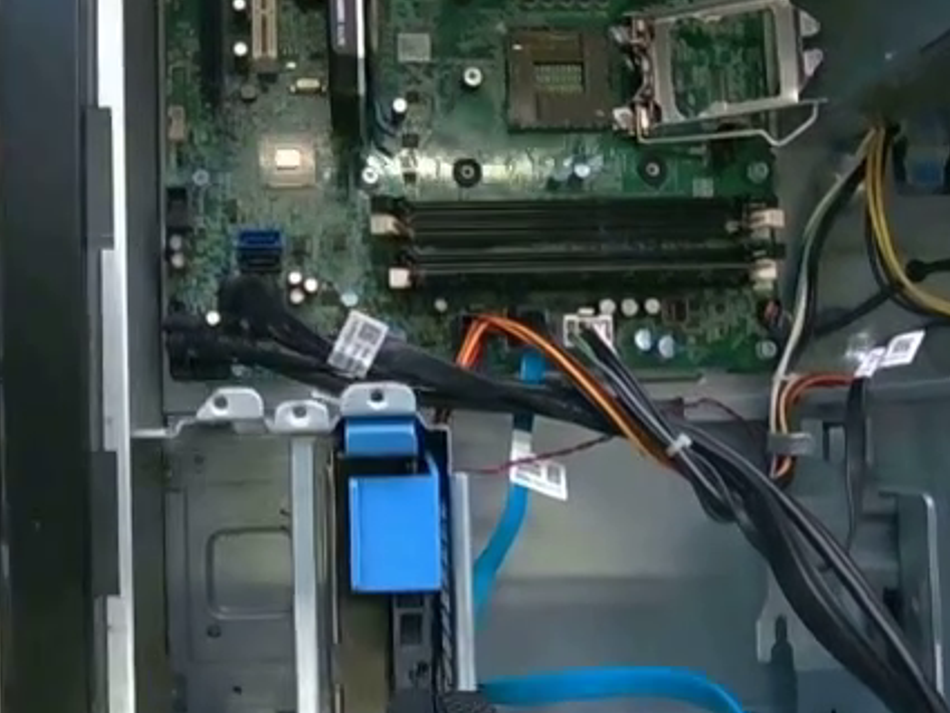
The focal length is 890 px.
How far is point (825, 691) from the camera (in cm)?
33.3
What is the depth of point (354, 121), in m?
0.308
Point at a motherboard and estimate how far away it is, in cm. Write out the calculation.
Location: (412, 139)
Opposite edges: (166, 109), (729, 109)
Apparent size = 729 - 166 = 563 px
True size ≈ 21.8 cm
Depth = focal length · true size / apparent size = 890 · 21.8 / 563 = 34.5 cm
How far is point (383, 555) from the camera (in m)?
0.205
